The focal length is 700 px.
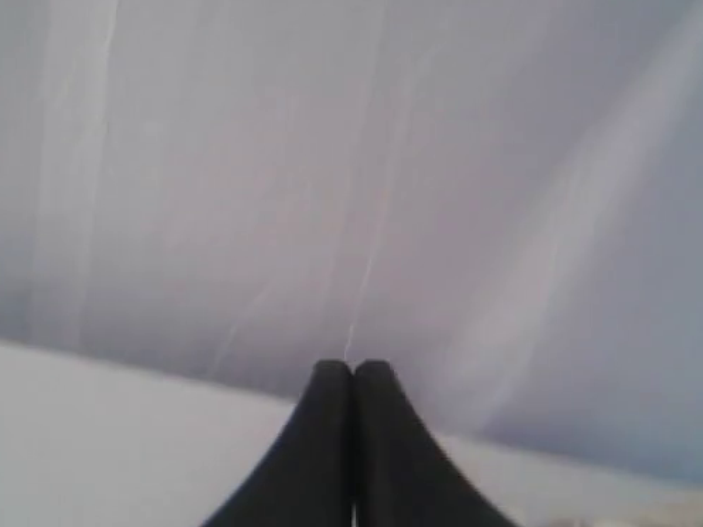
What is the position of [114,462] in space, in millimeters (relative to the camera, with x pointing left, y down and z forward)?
(204, 170, 611)

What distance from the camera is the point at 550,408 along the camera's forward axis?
846mm

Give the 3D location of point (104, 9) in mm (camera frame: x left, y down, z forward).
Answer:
(240, -247, 665)

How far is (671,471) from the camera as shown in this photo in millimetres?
883

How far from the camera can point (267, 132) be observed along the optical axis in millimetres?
716

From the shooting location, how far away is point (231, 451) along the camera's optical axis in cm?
67.0

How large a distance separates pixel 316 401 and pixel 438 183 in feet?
2.14

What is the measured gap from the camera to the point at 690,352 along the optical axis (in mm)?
817

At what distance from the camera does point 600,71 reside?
27.17 inches

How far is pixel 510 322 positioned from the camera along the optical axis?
80.1 cm

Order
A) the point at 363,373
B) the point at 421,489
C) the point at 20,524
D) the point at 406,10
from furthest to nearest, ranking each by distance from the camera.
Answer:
the point at 406,10, the point at 20,524, the point at 363,373, the point at 421,489

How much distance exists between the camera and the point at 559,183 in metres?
0.74

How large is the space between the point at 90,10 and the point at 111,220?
0.22 meters

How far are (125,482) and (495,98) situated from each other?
1.623 ft

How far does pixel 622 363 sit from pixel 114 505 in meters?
0.57

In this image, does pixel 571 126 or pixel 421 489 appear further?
pixel 571 126

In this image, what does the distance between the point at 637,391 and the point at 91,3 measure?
73.0 cm

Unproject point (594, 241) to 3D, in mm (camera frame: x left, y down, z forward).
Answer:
(-263, -24, 762)

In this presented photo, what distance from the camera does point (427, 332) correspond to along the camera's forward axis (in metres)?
0.81

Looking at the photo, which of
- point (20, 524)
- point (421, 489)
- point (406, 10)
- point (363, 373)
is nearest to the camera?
point (421, 489)

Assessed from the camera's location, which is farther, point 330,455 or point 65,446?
point 65,446

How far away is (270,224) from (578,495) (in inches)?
16.82

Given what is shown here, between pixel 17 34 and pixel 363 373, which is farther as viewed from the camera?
pixel 17 34
